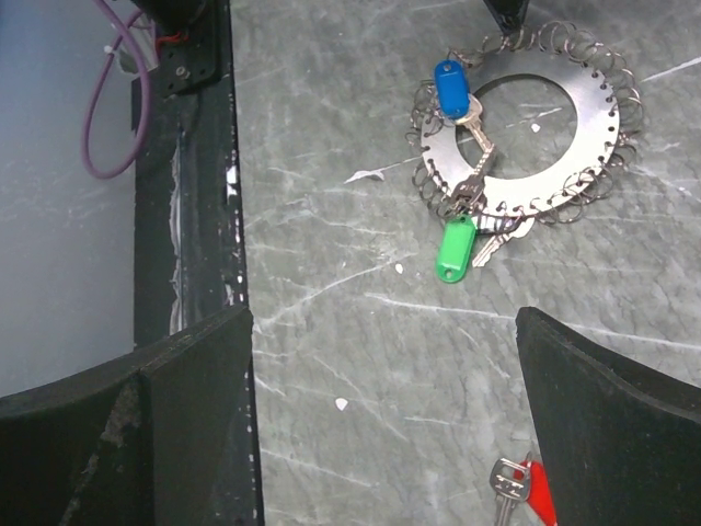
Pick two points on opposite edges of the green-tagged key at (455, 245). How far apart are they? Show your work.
Physical size ≈ 5.0 cm
Edges: (447, 283), (463, 215)
Size in pixels = √((463 - 447)² + (283 - 215)²) = 70 px
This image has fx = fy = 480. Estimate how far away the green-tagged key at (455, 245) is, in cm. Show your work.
Distance from the camera = focal length · physical size / size in pixels = 480 · 5.0 / 70 = 34.3 cm
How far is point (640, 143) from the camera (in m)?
0.317
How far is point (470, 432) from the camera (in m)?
0.308
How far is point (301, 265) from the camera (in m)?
0.385
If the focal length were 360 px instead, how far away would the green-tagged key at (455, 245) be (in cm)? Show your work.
Distance from the camera = focal length · physical size / size in pixels = 360 · 5.0 / 70 = 25.7 cm
